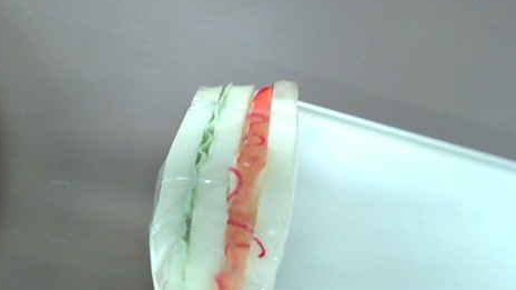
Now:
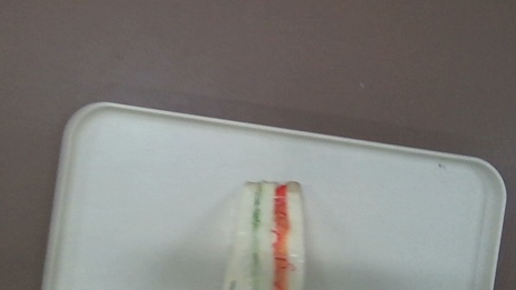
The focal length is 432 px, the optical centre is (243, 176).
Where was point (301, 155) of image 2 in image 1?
[484, 182]
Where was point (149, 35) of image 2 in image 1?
[332, 10]
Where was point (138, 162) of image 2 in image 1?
[296, 169]
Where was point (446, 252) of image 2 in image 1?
out of view
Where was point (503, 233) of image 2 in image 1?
out of view
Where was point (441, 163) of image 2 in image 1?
out of view
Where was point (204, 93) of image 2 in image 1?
[387, 95]
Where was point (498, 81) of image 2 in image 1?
out of view
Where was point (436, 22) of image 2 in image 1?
out of view
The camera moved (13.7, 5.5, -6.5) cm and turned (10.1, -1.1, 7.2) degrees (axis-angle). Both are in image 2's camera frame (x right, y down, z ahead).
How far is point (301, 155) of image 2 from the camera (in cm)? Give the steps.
Match in image 1: (484, 182)
Lens distortion: small
Without the rotation = (484, 182) rotated by (-10.1, 1.1, -7.2) degrees = (502, 228)
Shift in x = 502 - 301 = 201 px
Pixels from centre = 502 - 243 = 259 px
Depth = (focal length * move right - pixels from centre * move ahead) / shift = (432 * 13.7 - 259 * (-6.5)) / 201 = (5918.4 - (-1683.5)) / 201 = 7601.9 / 201 = 37.8 cm
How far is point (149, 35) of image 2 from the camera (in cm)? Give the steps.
Match in image 1: (332, 10)
Lens distortion: small
Without the rotation = (332, 10) rotated by (-10.1, 1.1, -7.2) degrees = (320, 82)
Shift in x = 320 - 149 = 171 px
Pixels from centre = 320 - 243 = 77 px
Depth = (focal length * move right - pixels from centre * move ahead) / shift = (432 * 13.7 - 77 * (-6.5)) / 171 = (5918.4 - (-500.5)) / 171 = 6418.9 / 171 = 37.5 cm
